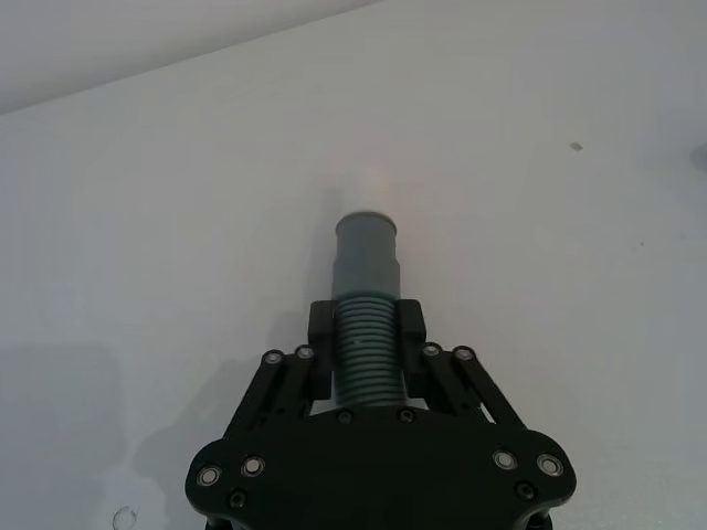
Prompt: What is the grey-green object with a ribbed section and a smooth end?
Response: A ribbed hose or pipe connector

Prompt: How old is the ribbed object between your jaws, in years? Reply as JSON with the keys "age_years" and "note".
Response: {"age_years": null, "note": "The photo doesn't show how old it is, so I can't tell."}

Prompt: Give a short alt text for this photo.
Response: Black gripper holding a ribbed grey-green tube over a white surface

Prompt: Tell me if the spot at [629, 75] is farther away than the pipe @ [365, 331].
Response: yep

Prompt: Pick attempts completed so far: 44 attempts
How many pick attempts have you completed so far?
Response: I have completed 44 pick attempts so far.

